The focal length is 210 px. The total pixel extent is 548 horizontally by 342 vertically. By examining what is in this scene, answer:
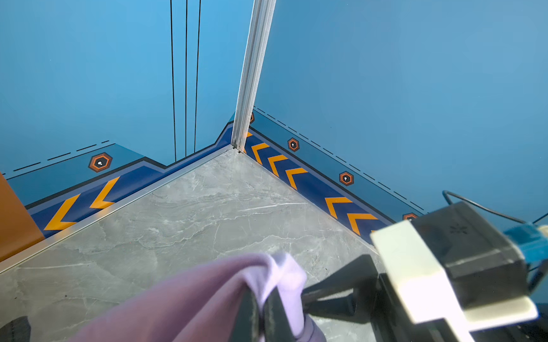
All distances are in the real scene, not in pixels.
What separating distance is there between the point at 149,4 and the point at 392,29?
0.496 metres

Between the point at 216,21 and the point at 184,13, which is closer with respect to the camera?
the point at 184,13

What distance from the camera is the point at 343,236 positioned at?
0.641m

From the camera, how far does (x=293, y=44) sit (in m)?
0.599

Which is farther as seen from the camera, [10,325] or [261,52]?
[261,52]

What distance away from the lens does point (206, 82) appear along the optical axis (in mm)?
585

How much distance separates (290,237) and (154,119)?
45.2cm

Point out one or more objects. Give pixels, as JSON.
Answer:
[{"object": "cloth", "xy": [178, 311]}]

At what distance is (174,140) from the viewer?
23.50 inches

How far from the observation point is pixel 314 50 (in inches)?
22.64

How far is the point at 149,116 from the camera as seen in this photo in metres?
0.492

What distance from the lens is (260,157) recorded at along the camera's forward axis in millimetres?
843

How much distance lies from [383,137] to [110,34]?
621mm

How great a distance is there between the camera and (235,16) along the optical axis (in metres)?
0.553

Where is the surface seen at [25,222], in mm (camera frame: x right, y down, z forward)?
(-480, 93, 386)

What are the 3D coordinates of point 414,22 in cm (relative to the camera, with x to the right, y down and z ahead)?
(28.7, -28.6, 45.2)

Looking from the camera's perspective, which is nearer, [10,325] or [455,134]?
[10,325]

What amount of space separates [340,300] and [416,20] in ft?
1.717
